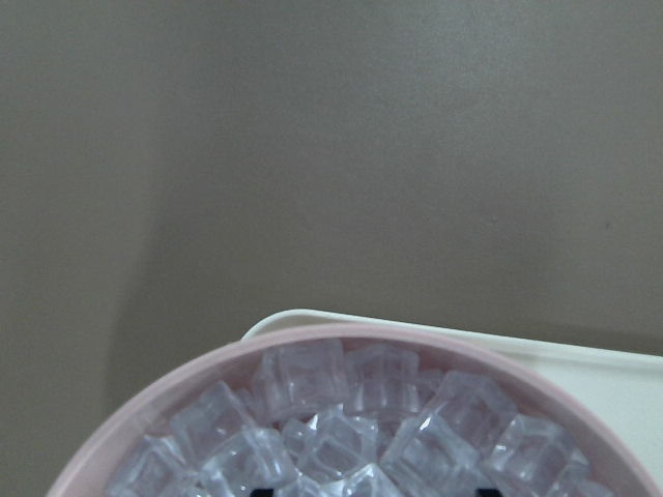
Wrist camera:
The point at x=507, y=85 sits 9.3 inches from the camera.
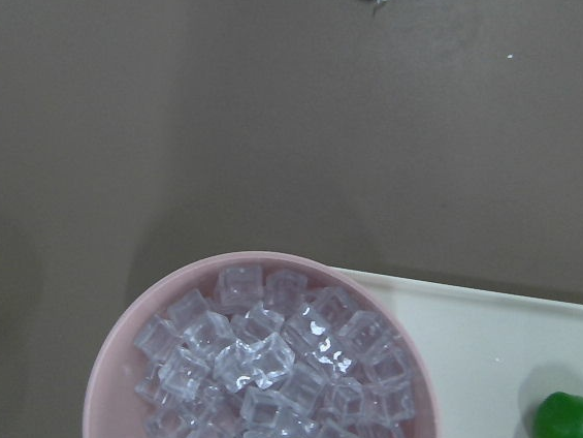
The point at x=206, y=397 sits 12.0 inches from the camera.
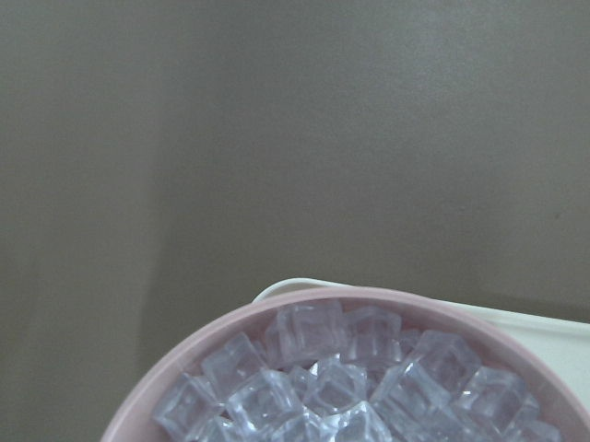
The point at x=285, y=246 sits 10.2 inches from the camera.
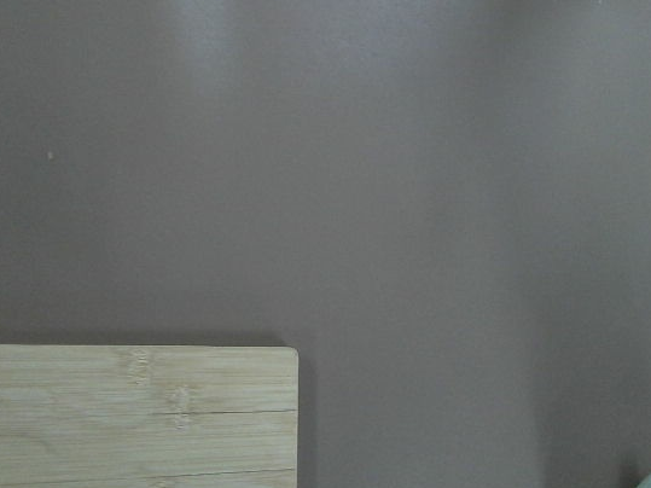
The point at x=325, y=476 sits 12.9 inches from the camera.
